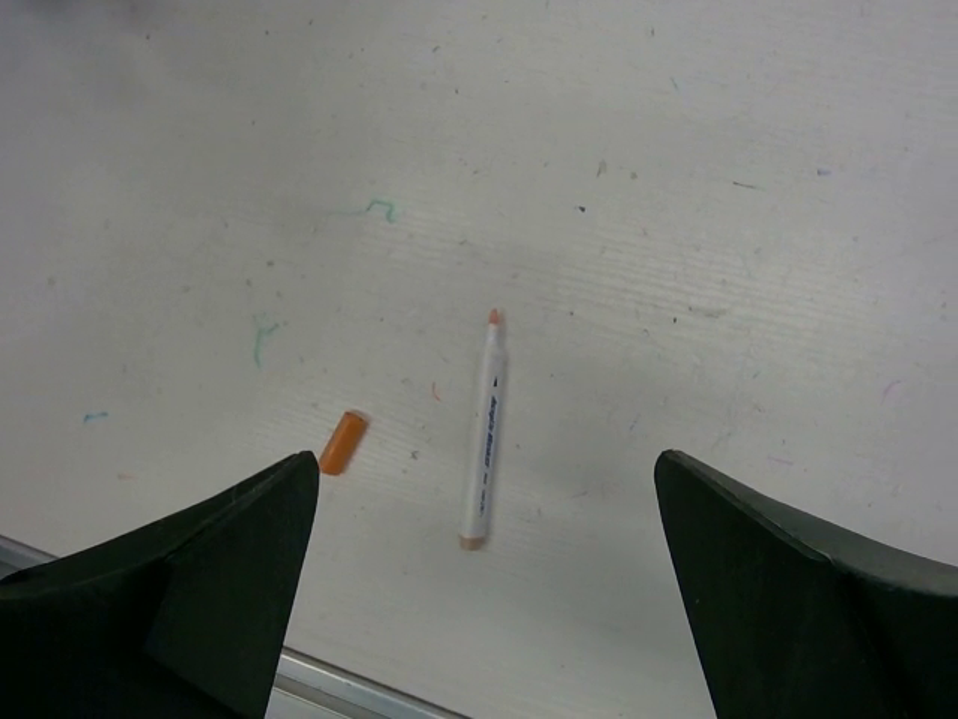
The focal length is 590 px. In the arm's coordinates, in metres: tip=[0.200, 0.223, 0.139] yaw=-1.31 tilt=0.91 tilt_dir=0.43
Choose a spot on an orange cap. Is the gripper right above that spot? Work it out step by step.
Orange cap: pixel (351, 427)
Spot straight below the gripper: (544, 411)
Offset right in the picture ≈ -0.092 m
Offset up in the picture ≈ -0.008 m
Picture right, in the arm's axes = (cos(yaw), sin(yaw)) = (cos(-1.31), sin(-1.31)) = (0.258, -0.966)
Picture up, in the arm's axes = (-sin(yaw), cos(yaw)) = (0.966, 0.258)
Move = offset right × picture right + offset up × picture up = -0.092 × (0.258, -0.966) + (-0.008) × (0.966, 0.258) = (-0.031, 0.087) m
New position = tip + move = (0.200, 0.223) + (-0.031, 0.087) = (0.169, 0.310) m
Distance to move = √((-0.031)² + 0.087²) = 0.092 m
Lined up (within 0.02 m)? 0.092 ≥ 0.02, so no
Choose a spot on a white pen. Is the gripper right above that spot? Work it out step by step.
White pen: pixel (473, 531)
Spot straight below the gripper: (544, 411)
Offset right in the picture ≈ -0.033 m
Offset up in the picture ≈ -0.056 m
Picture right, in the arm's axes = (cos(yaw), sin(yaw)) = (cos(-1.31), sin(-1.31)) = (0.258, -0.966)
Picture up, in the arm's axes = (-sin(yaw), cos(yaw)) = (0.966, 0.258)
Move = offset right × picture right + offset up × picture up = -0.033 × (0.258, -0.966) + (-0.056) × (0.966, 0.258) = (-0.063, 0.017) m
New position = tip + move = (0.200, 0.223) + (-0.063, 0.017) = (0.137, 0.240) m
Distance to move = √((-0.063)² + 0.017²) = 0.065 m
Lined up (within 0.02 m)? 0.065 ≥ 0.02, so no
